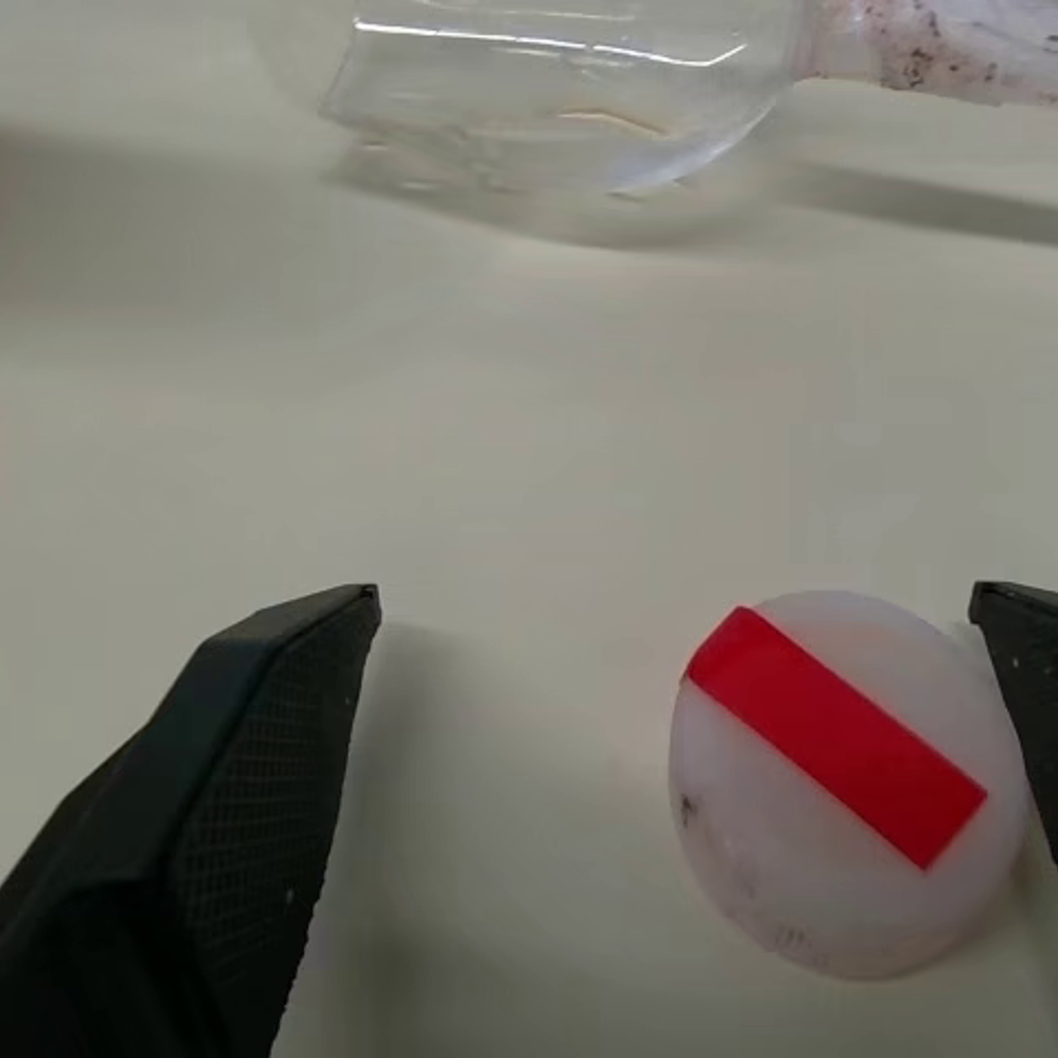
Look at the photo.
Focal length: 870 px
What would you say the width of the cap is?
34 millimeters or so.
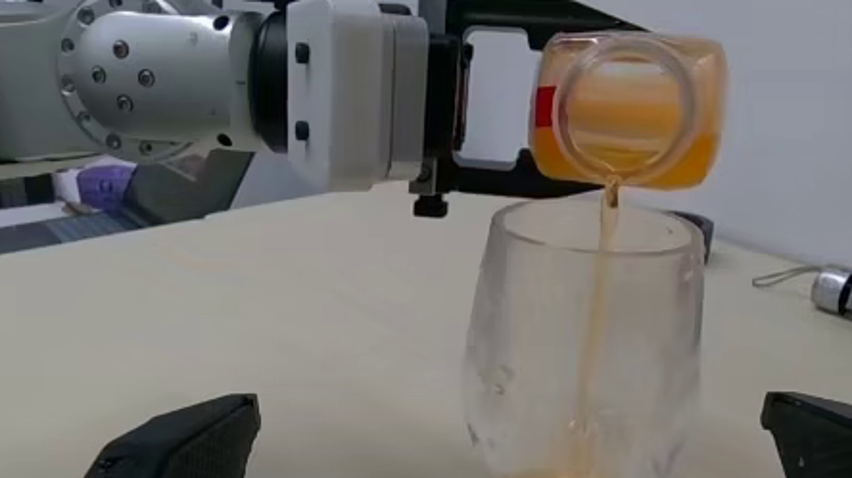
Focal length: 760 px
What would you say the width of the tipped bottle is?
51 millimeters or so.
